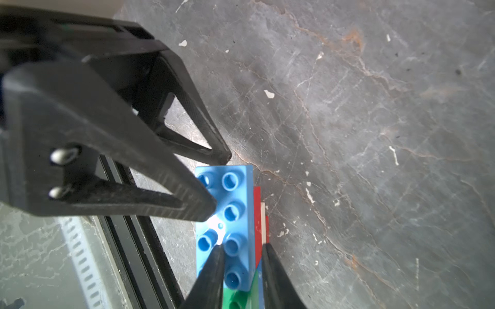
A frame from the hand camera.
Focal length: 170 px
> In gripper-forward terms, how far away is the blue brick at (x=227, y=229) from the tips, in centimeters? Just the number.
0.6
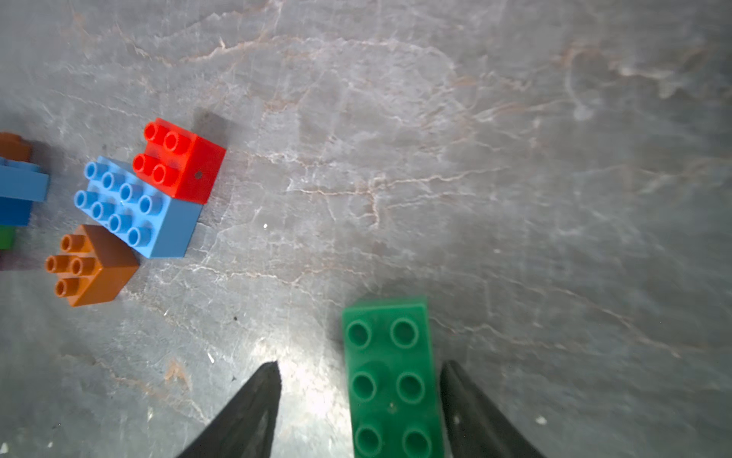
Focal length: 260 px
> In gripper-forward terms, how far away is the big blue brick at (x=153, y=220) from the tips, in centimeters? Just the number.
5.6
